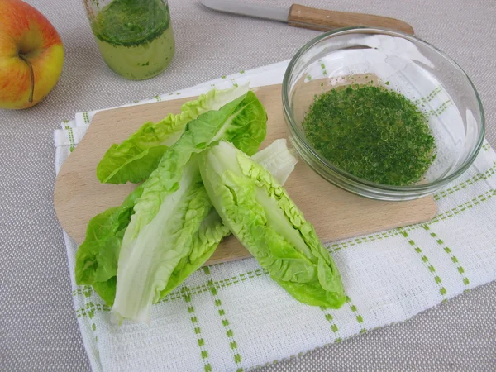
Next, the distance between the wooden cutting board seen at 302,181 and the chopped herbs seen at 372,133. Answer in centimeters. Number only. 5.5
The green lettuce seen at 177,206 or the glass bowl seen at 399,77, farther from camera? glass bowl
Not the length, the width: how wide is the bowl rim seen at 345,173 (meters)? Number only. 0.127
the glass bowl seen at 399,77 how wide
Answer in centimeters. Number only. 14.4
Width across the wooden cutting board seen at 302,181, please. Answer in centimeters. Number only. 11.5
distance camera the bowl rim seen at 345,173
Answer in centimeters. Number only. 38.7
